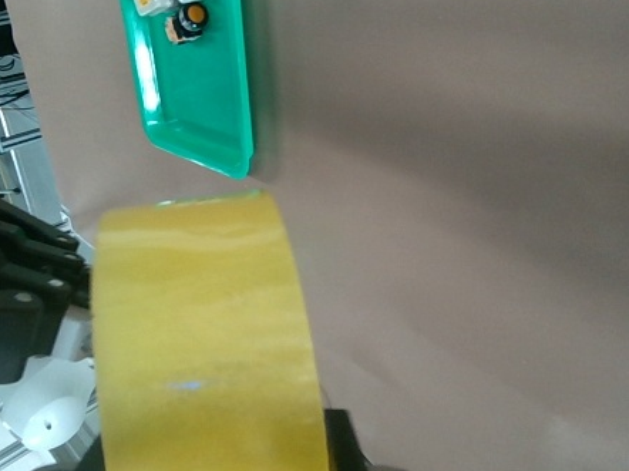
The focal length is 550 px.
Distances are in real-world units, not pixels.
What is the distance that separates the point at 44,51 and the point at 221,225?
1210 millimetres

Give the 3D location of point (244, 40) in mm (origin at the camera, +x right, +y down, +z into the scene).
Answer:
(-85, -235, 658)

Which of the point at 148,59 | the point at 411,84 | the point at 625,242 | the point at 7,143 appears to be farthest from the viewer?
the point at 7,143

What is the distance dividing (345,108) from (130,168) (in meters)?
0.600

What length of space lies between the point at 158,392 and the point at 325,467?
40 millimetres

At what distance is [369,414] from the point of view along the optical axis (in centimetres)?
80.7

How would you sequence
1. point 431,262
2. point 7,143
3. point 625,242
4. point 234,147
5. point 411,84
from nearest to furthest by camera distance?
point 625,242, point 411,84, point 431,262, point 234,147, point 7,143

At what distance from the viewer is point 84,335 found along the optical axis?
0.174 metres

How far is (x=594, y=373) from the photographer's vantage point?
1.717ft

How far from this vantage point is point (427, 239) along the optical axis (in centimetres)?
60.1

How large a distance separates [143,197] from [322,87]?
1.884 ft

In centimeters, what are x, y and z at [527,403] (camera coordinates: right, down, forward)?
(22.3, 17.7, 59.4)

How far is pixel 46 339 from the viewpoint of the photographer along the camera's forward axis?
0.550 ft

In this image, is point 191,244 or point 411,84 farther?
point 411,84

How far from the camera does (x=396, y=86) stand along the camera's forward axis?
0.551 meters

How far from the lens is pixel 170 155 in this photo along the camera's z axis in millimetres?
926

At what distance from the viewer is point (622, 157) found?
1.422 feet

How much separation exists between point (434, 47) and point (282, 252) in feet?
1.404

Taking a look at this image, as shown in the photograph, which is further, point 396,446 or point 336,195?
point 396,446

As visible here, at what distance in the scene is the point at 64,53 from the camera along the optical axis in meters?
1.070

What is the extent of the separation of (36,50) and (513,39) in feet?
3.541

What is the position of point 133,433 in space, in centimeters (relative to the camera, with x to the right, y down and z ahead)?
(-3.8, 4.1, 11.2)

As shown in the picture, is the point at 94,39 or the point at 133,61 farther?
the point at 94,39
